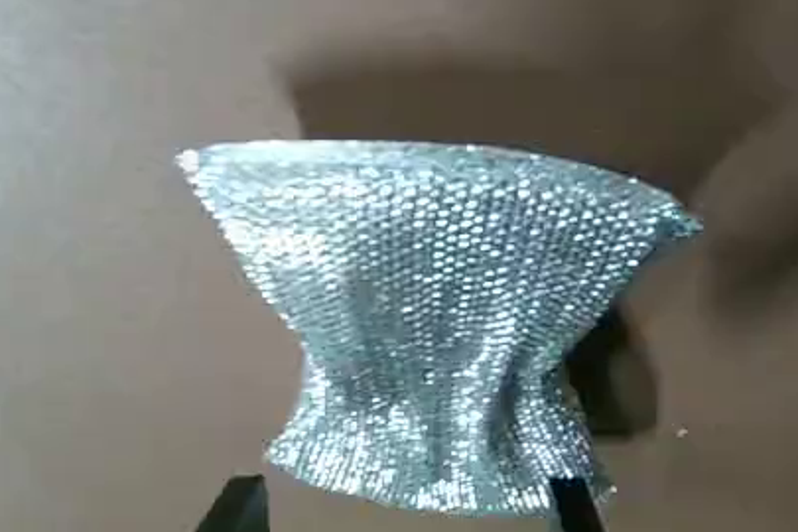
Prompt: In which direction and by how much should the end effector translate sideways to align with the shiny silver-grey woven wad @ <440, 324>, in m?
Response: right by 0.006

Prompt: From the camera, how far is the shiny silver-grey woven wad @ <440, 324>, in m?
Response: 0.147

